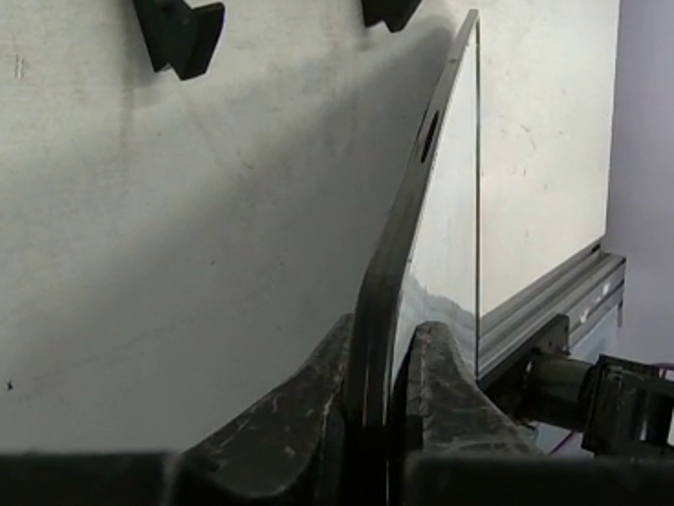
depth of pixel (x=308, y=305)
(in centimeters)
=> 39.0
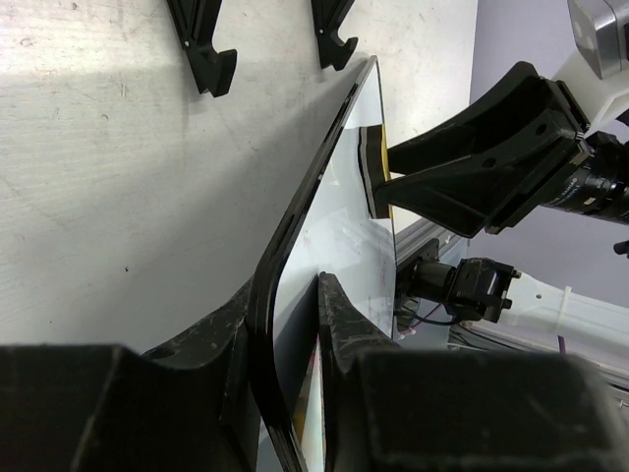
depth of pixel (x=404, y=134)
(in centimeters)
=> 52.2
